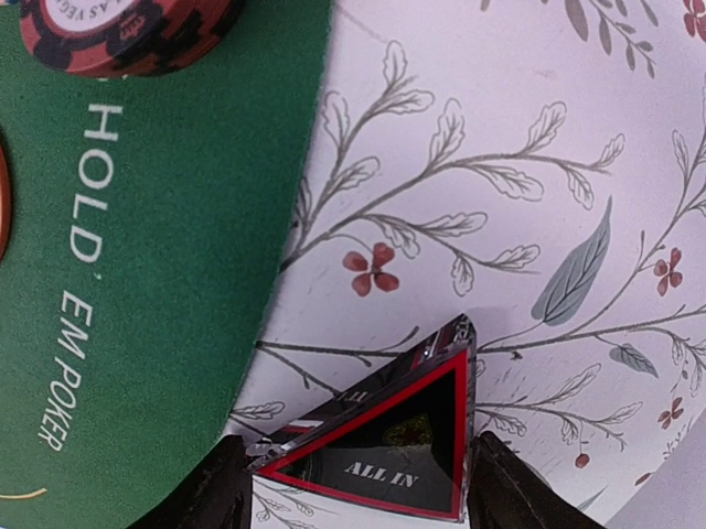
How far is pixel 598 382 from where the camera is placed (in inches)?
3.56

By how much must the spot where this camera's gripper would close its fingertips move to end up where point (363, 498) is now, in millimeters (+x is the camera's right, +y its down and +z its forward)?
(1, 11, -6)

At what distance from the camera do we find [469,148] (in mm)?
73

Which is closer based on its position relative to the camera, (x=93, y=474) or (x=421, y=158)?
(x=421, y=158)

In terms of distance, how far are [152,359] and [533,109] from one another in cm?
10.7

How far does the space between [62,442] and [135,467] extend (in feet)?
0.101

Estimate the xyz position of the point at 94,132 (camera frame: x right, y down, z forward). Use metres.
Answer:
(-0.058, -0.029, 0.067)

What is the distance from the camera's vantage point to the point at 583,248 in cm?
7.9

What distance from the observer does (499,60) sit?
0.068m

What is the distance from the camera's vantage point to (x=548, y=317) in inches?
3.30

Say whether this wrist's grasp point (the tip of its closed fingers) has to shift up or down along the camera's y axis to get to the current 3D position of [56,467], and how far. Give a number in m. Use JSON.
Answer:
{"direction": "down", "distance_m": 0.025}

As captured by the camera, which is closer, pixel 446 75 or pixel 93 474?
pixel 446 75

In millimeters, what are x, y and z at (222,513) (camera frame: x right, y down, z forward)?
(-33, 62, 74)

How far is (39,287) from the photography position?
76 mm

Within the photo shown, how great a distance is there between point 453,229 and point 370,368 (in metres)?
0.037

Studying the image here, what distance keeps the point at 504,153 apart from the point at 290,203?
0.046 meters

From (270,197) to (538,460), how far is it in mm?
109

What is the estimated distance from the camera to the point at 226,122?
68mm

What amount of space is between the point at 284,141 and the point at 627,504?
19.2cm

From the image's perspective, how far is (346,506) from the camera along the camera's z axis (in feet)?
0.328

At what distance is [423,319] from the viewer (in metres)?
0.083

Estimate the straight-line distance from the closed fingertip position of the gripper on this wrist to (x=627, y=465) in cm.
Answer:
10.7

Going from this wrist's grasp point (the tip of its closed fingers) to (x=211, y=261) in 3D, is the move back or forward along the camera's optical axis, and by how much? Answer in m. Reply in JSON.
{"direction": "back", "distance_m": 0.017}

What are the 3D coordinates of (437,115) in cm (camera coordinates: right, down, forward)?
(1.7, -3.0, 7.1)
